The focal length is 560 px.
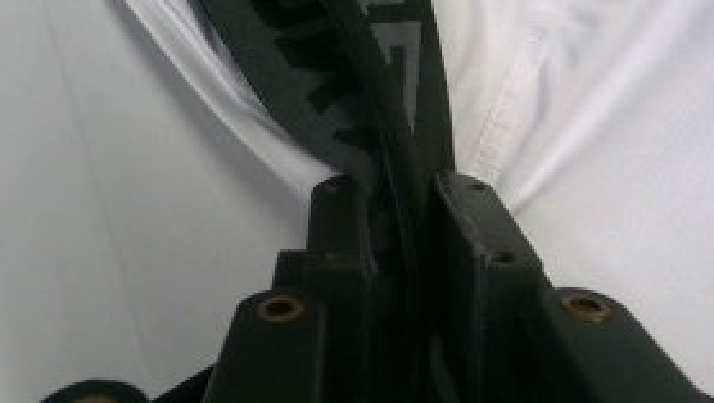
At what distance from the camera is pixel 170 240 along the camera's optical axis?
121 millimetres

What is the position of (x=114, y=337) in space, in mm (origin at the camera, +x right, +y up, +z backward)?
(-52, -29, -118)

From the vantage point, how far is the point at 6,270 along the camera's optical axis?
0.395 ft

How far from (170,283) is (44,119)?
0.05m

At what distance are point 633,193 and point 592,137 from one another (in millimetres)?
14

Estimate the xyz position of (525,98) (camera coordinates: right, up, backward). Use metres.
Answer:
(0.036, 0.022, -0.120)

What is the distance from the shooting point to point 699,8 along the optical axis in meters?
0.12

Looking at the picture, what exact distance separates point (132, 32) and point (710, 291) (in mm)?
138

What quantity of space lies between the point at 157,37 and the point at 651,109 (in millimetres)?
110

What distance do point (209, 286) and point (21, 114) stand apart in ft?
0.20

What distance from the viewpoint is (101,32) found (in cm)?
12.9

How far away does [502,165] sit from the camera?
107mm

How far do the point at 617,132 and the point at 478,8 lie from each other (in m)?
0.04

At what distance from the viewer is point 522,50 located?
12.5 cm

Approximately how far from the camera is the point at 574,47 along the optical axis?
0.399ft

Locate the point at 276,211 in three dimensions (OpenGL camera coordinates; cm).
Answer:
(-1.5, -0.2, -10.5)

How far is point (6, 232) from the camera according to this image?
0.12 meters

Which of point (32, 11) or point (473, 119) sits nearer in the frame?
point (473, 119)

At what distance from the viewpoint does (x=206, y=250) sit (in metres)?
0.12
